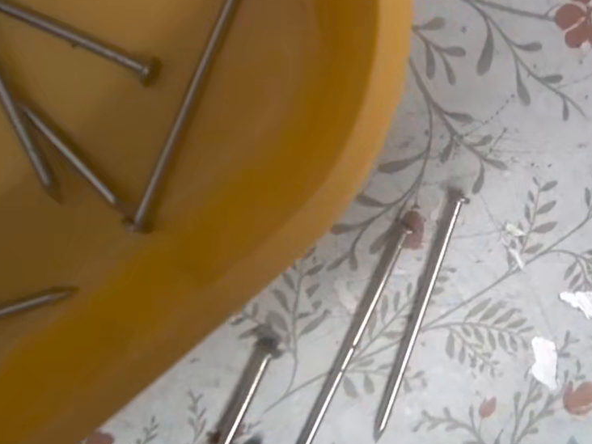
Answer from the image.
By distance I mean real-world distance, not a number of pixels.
Straight-line distance, the spot at pixel 235,124 to the spot at pixel 347,375? -> 7.2 centimetres
How far into the scene is the spot at pixel 68,124, counting from the camera? -> 15.2 centimetres
Distance of the spot at pixel 205,102 relative to the spot at pixel 436,302? -> 8.0 centimetres
From the camera, how far is the spot at pixel 347,375? -> 16.3 centimetres
